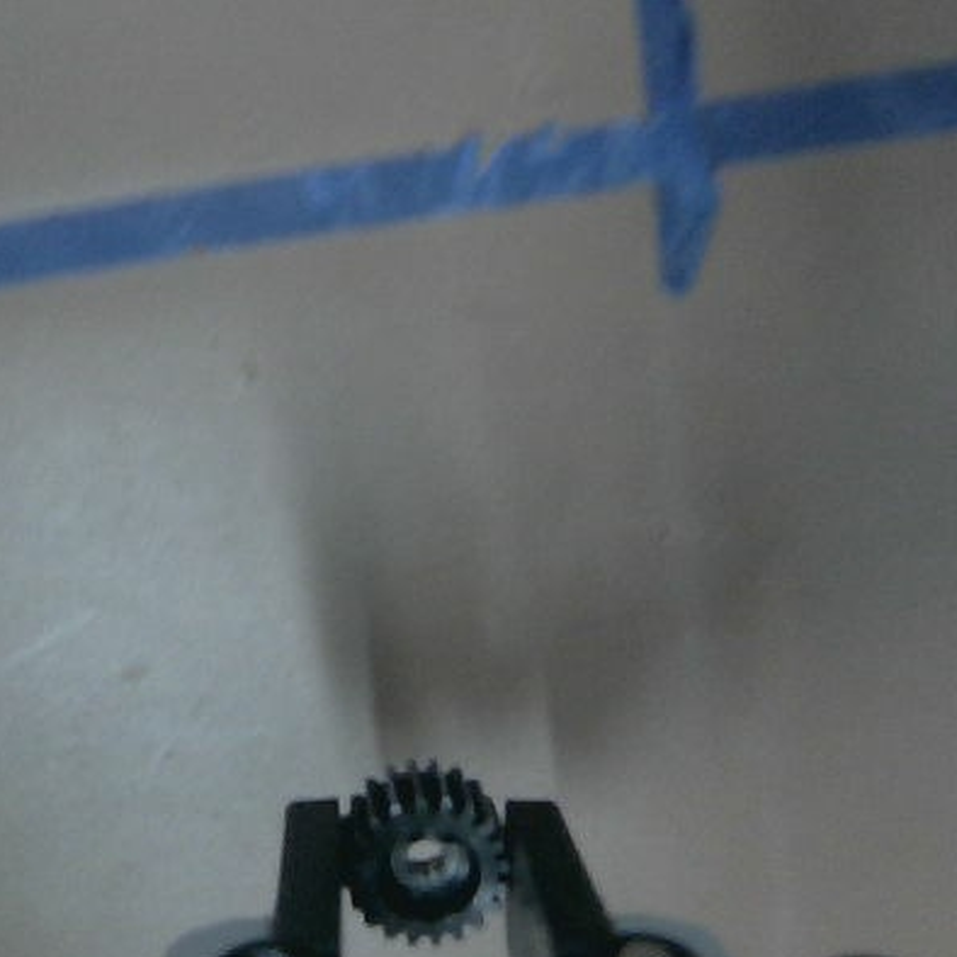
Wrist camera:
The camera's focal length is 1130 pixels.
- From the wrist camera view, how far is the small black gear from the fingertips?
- 1.5 cm
